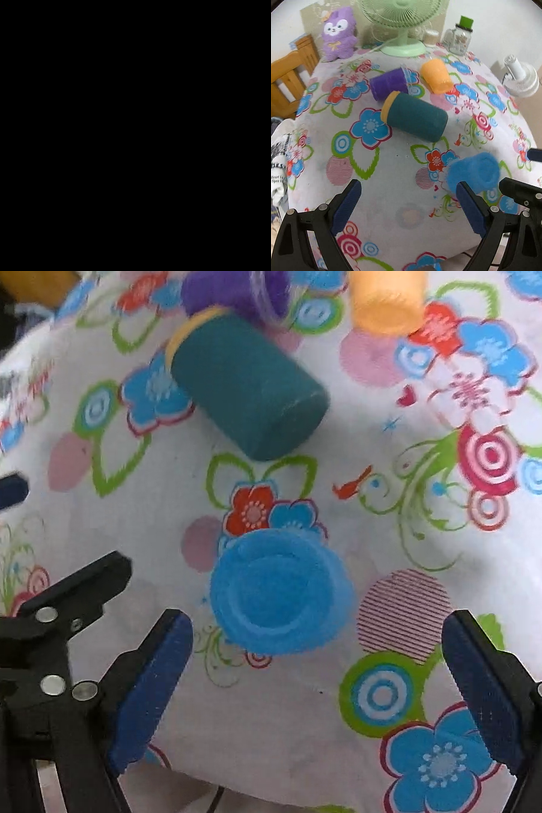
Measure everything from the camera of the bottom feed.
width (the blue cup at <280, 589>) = 0.06 metres
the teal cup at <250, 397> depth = 0.20 metres
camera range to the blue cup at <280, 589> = 0.15 metres
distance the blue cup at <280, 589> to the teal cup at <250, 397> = 0.11 metres
